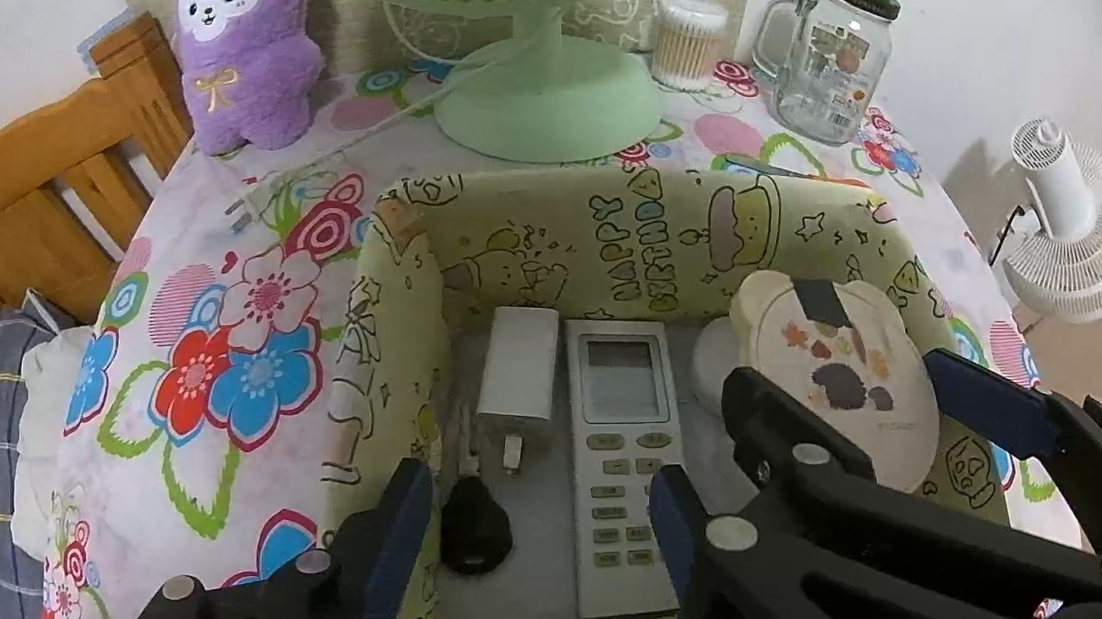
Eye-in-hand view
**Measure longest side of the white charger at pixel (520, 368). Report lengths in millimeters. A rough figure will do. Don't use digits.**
Sixty-two millimetres

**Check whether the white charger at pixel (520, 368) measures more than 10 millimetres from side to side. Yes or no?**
Yes

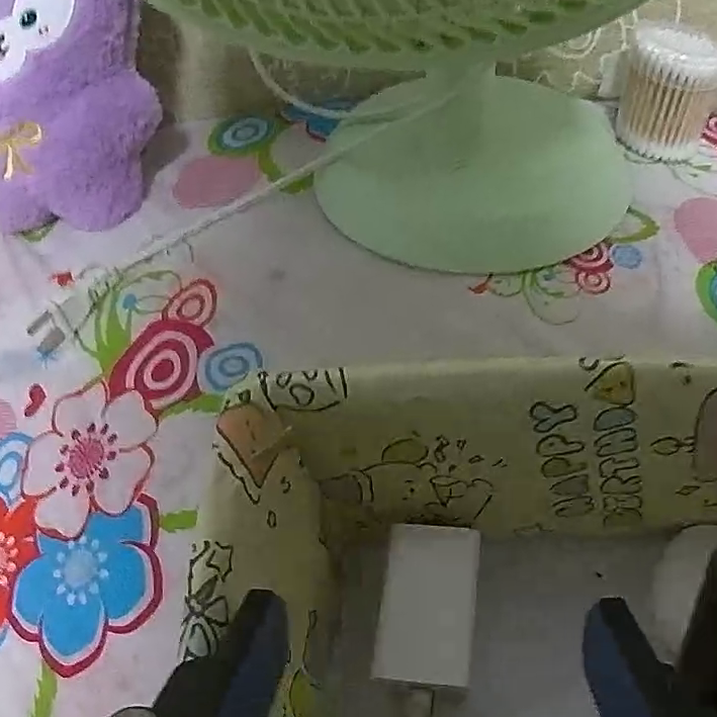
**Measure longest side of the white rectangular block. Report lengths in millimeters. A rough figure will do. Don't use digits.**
Forty-four millimetres

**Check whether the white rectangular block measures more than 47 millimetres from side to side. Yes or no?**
No

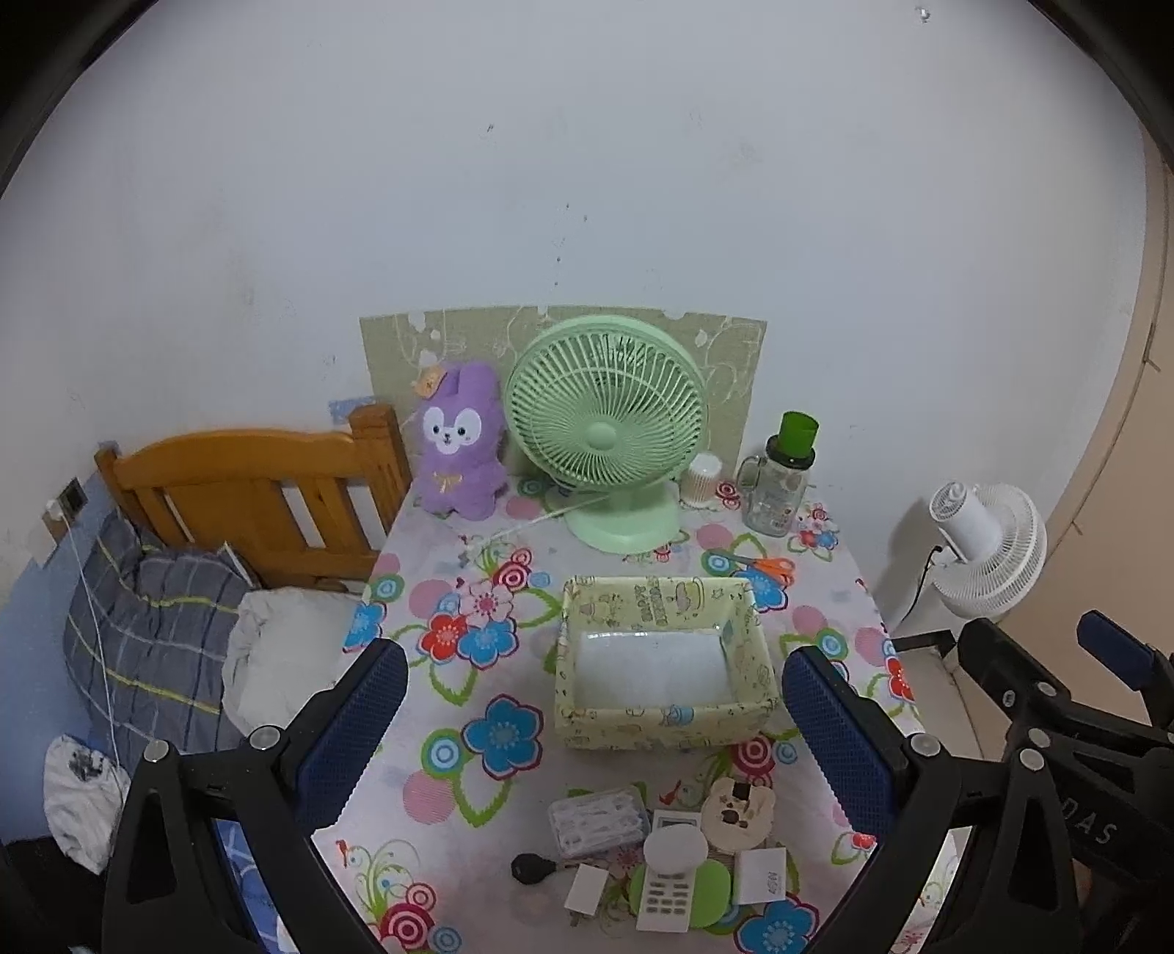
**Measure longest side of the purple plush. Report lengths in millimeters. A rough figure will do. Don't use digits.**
Two hundred twenty-two millimetres

